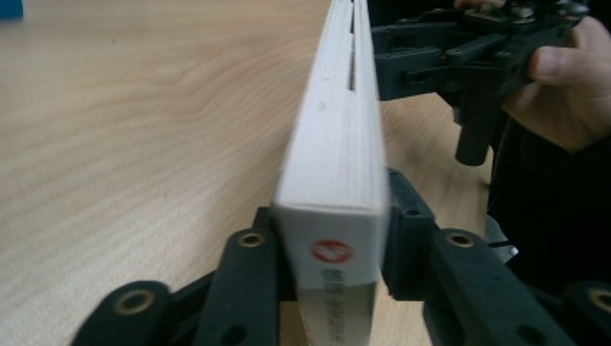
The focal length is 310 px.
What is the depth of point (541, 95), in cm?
21.9
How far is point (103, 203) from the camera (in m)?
0.136
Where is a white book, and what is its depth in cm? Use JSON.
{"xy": [332, 198], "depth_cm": 6.3}
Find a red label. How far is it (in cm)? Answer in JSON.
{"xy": [332, 251], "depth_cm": 6.8}
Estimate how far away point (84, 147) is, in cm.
14.6
